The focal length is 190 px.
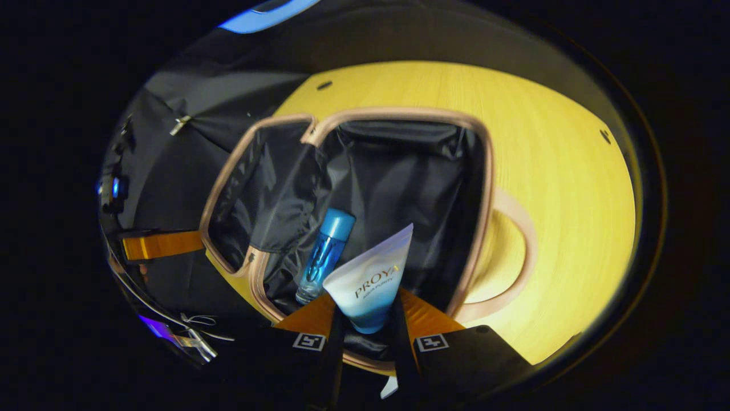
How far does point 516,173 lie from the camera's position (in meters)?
0.206

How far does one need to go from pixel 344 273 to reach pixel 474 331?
0.246 ft

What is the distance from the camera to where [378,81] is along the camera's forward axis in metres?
0.375

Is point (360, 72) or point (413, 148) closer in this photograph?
point (413, 148)

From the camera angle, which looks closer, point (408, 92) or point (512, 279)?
point (512, 279)

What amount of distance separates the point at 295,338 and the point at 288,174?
197 millimetres

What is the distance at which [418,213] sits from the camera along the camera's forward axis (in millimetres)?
216

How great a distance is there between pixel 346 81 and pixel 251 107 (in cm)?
39.6

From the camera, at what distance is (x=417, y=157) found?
9.38 inches

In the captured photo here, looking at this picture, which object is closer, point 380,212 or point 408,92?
point 380,212

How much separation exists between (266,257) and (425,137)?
0.255 meters

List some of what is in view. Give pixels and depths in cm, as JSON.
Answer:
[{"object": "blue bottle", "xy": [325, 257], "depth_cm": 20.7}, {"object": "soft tube", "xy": [370, 279], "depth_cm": 9.1}, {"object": "open suitcase", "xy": [485, 171], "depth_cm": 14.2}]

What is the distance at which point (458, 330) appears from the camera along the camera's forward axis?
0.201 feet

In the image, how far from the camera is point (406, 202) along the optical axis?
0.227 meters

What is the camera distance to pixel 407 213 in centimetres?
22.2

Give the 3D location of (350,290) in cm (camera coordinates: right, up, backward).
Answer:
(-0.8, -4.8, -8.8)

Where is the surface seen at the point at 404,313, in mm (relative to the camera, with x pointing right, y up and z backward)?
(24, -72, -94)

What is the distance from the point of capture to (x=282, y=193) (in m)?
0.197
